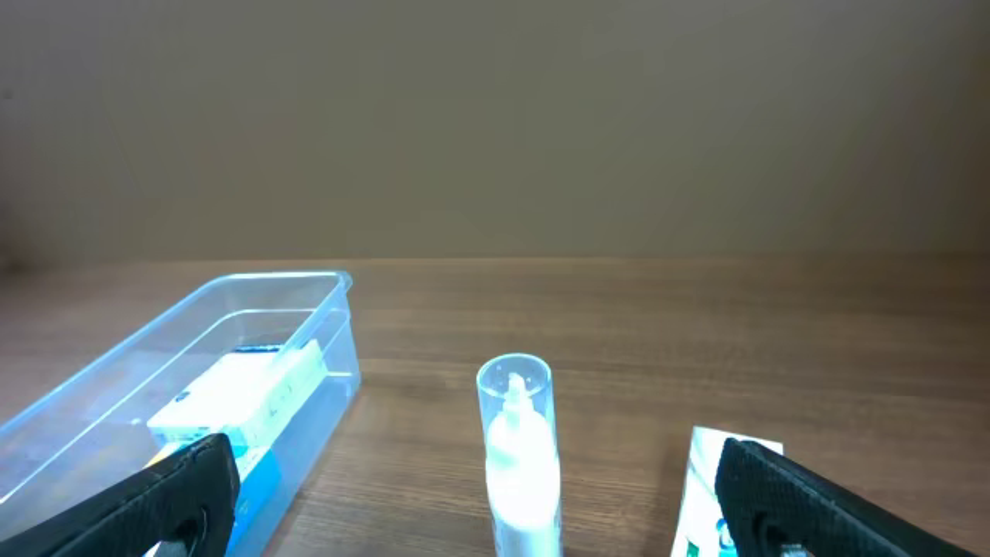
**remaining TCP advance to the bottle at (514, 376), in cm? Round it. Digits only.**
9

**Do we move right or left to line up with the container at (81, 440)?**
left

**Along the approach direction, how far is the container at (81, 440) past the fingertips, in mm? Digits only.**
162

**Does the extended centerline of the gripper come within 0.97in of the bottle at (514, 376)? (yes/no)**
no

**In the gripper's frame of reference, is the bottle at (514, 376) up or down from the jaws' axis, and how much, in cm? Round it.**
down by 4

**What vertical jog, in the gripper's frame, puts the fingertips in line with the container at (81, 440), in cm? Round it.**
down by 15

